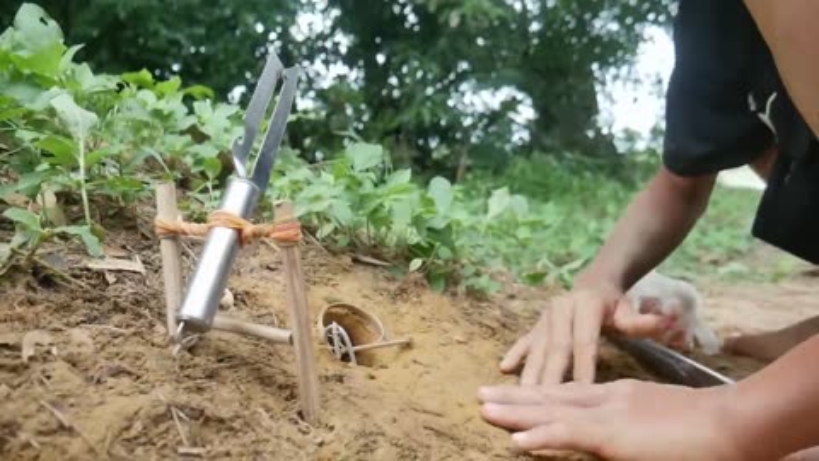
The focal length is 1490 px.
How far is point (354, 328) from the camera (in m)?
1.374
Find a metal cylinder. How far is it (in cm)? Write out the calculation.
Position in the image: (217, 260)
Edges: (190, 330), (246, 180)
Size in the image = √((246 − 190)² + (330 − 180)²) = 160 px
True size ≈ 11.0 cm
Distance = focal length × true size ÷ size in the image = 1490 × 11.0 ÷ 160 = 102.4 cm
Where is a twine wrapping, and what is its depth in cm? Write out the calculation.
Position in the image: (232, 222)
Edges: (154, 224), (301, 233)
Size in the image = √((301 − 154)² + (233 − 224)²) = 147 px
True size ≈ 10.4 cm
Distance = focal length × true size ÷ size in the image = 1490 × 10.4 ÷ 147 = 105.4 cm
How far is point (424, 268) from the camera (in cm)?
153.4
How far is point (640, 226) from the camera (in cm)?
160.6
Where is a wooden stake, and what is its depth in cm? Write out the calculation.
Position in the image: (299, 321)
Edges: (284, 202), (314, 424)
Size in the image = √((314 − 284)² + (424 − 202)²) = 224 px
True size ≈ 16.2 cm
Distance = focal length × true size ÷ size in the image = 1490 × 16.2 ÷ 224 = 107.8 cm
